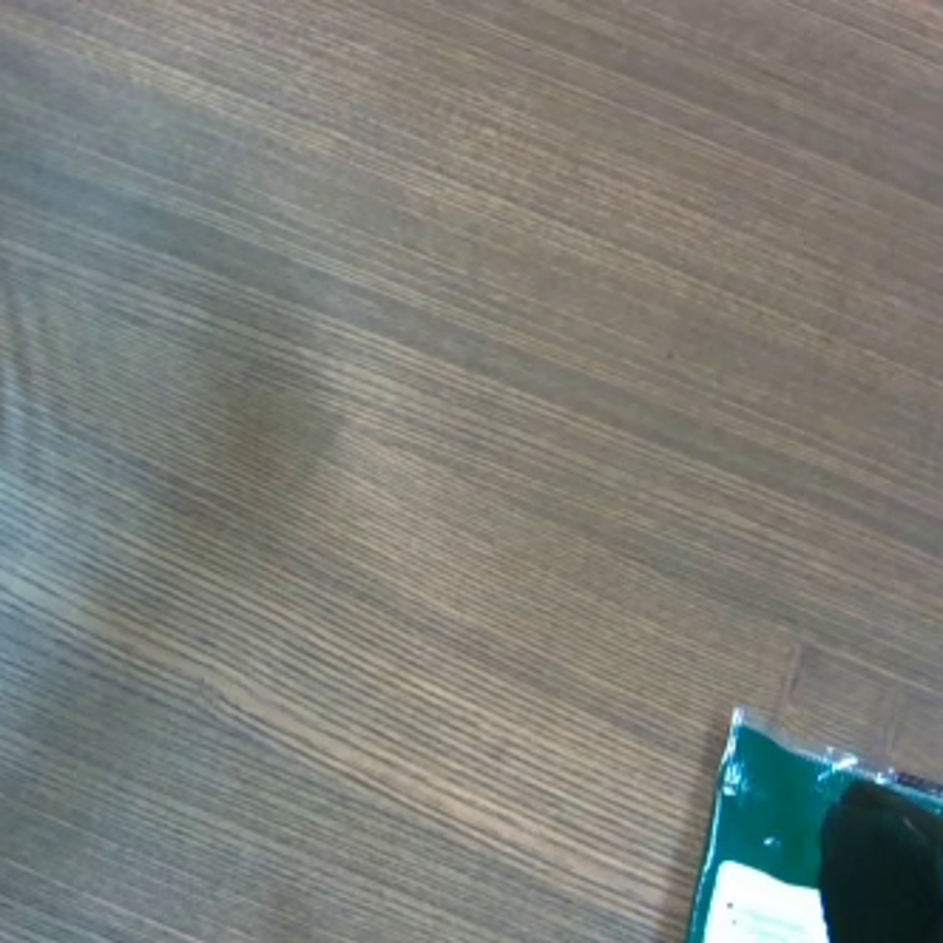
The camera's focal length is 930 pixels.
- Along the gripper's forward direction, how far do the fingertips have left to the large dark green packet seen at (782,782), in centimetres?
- Around 14.1 centimetres
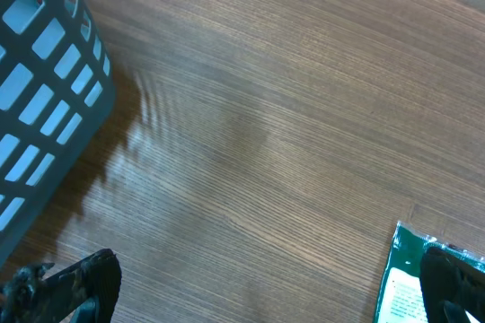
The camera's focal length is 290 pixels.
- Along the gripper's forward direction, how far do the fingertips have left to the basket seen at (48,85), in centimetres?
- Around 11.7 centimetres
